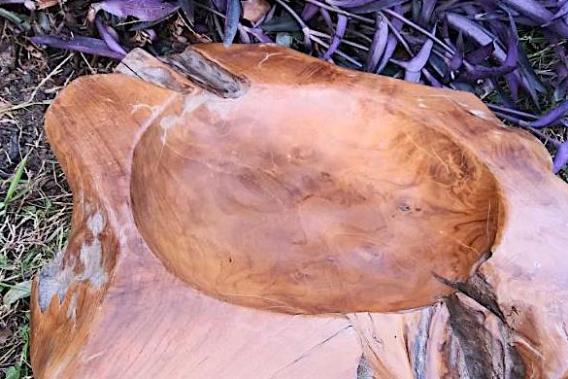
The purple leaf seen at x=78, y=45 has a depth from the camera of 1.422 m.
